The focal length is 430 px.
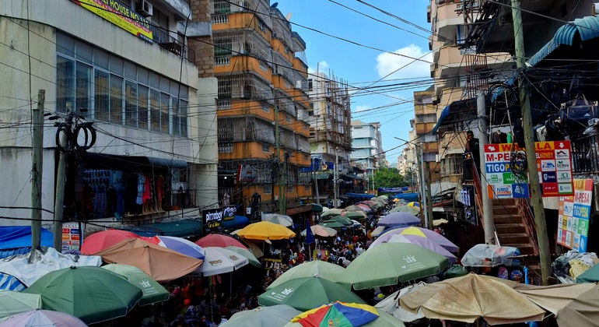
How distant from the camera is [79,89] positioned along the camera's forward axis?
1490 cm

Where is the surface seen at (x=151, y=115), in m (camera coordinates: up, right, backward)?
(2.14, -6.62, -19.06)

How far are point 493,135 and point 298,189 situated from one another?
24966mm

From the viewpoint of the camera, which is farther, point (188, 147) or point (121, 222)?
point (188, 147)

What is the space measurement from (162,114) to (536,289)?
1711 centimetres

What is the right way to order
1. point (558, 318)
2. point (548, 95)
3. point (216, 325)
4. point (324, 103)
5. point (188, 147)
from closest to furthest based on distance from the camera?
1. point (558, 318)
2. point (216, 325)
3. point (548, 95)
4. point (188, 147)
5. point (324, 103)

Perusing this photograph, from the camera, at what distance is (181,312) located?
12.3 meters

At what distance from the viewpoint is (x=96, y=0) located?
51.8 ft

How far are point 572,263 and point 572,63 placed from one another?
248 inches

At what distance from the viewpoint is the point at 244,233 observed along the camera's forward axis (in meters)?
18.1

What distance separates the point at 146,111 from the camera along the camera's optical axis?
61.3 feet

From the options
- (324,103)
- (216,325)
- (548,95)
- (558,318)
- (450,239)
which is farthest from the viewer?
(324,103)

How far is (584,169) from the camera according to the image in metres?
10.3

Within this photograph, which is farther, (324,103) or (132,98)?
(324,103)

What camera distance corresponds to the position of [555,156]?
9578 mm

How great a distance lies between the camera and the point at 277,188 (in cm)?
3397

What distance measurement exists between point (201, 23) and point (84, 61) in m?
9.64

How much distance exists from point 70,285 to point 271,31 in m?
31.1

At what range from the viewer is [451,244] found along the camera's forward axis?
1436 cm

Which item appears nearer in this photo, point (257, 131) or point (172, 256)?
point (172, 256)

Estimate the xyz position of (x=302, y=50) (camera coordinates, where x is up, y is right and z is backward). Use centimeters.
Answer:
(1239, 30, -4672)

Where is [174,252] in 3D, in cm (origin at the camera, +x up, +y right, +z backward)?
(-231, -323, -1105)

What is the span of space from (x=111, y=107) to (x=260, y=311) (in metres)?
12.5
